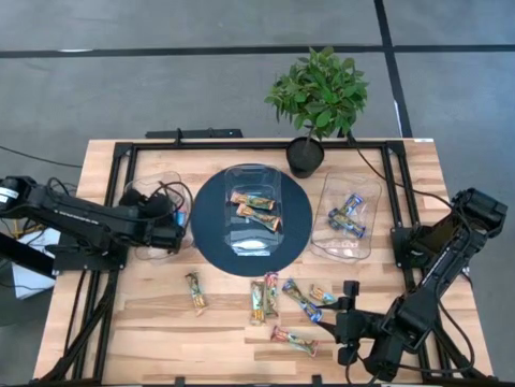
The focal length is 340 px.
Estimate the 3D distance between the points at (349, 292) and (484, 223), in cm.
30.7
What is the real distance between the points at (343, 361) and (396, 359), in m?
0.143
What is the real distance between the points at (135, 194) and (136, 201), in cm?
2.0
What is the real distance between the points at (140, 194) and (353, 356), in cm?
65.9
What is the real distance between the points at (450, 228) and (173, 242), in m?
0.635
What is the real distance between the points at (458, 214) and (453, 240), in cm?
5.5
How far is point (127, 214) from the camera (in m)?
0.757
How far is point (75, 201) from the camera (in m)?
0.714
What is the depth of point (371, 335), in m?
0.731
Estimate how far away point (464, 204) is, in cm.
67.6
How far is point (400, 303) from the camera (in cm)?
67.5
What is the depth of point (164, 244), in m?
0.812
